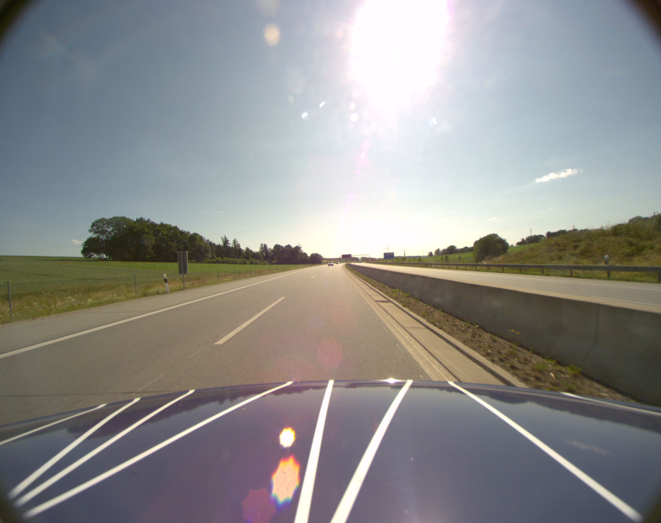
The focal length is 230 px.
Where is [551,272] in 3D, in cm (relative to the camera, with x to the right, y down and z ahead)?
(1538, 58, 1624)

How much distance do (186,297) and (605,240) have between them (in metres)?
30.9

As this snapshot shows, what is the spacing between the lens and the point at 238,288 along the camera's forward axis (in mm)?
15474

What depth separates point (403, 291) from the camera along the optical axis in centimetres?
1010

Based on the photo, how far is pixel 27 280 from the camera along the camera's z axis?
2891 centimetres

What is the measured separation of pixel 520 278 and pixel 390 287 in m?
9.88

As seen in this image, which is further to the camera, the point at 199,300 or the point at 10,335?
the point at 199,300

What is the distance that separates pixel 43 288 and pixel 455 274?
126 feet

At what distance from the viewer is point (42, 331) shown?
6.20 metres

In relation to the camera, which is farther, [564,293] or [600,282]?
[600,282]

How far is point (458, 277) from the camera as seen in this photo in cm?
1730

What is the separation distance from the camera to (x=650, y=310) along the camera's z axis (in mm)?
6029

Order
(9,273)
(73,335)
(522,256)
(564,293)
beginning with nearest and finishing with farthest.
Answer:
(73,335) → (564,293) → (522,256) → (9,273)

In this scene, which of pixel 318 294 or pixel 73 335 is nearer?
pixel 73 335

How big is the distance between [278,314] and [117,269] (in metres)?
73.3

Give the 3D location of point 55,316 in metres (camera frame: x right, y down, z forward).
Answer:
(-10.57, 2.00, 8.86)

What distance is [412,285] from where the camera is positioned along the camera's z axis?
364 inches

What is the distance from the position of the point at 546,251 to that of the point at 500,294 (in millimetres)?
19755

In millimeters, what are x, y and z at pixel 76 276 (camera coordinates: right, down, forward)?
(-41056, 1990, 37398)

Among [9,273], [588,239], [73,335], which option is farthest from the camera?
[9,273]

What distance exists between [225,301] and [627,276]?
75.6 feet

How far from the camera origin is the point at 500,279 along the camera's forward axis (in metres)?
15.2

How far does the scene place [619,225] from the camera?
18.5 m
